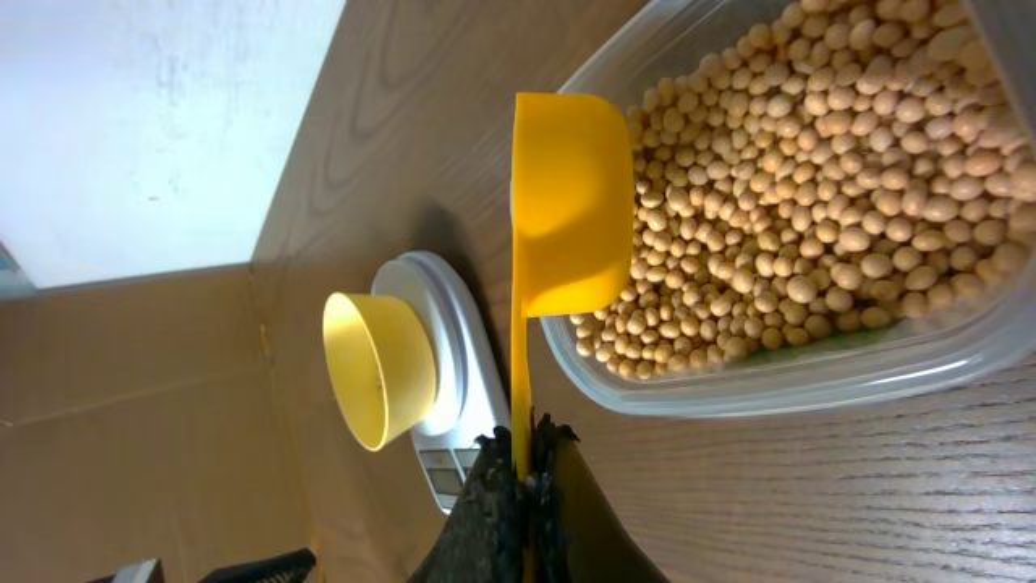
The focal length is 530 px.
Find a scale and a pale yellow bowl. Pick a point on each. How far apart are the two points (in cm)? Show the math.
Scale: at (415, 277), depth ≈ 38.4 cm
Pale yellow bowl: at (376, 339), depth ≈ 34.5 cm
Offset across the image ≈ 4.5 cm
Depth offset = 38.4 − 34.5 = 3.9 cm
Total distance = √(offset across the image² + depth offset²) = √(4.5² + 3.9²) = 6.0 cm
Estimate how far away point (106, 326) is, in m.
0.964
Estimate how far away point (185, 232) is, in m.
0.881
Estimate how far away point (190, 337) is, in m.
1.030
